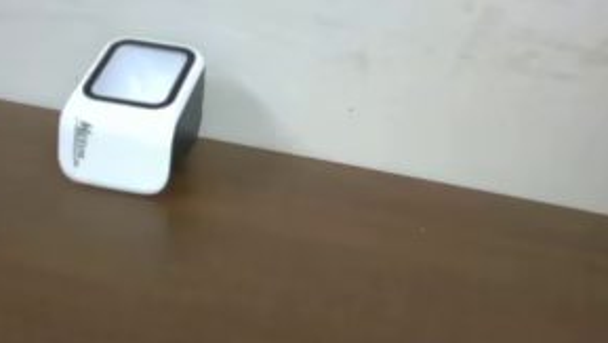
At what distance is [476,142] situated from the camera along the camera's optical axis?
2.008 ft

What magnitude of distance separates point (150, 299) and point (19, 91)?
0.37m

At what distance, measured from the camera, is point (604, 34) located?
0.56m

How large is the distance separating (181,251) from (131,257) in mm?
35

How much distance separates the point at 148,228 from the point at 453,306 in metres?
0.22

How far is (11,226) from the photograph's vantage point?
0.47 meters

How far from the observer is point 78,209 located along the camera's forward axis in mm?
505

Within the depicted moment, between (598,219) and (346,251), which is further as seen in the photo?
(598,219)

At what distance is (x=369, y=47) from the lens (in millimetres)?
601

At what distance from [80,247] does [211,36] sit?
24.8cm

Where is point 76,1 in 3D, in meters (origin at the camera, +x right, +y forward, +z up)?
(-0.208, 0.639, 0.155)

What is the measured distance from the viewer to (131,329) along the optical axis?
385 millimetres

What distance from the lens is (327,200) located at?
1.864 ft

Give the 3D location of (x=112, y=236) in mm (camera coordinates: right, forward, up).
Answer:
(-134, 476, -46)

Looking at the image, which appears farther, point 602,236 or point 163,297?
point 602,236

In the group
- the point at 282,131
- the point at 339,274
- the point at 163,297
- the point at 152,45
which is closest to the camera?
the point at 163,297

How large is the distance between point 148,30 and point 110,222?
0.711 feet

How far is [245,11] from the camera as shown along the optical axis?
612mm

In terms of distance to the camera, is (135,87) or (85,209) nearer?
(85,209)

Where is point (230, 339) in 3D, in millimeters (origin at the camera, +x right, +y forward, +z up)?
(-43, 387, -97)

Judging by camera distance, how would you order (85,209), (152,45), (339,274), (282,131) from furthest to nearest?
1. (282,131)
2. (152,45)
3. (85,209)
4. (339,274)

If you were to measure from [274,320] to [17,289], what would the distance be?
6.15 inches

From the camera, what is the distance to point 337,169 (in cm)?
62.6
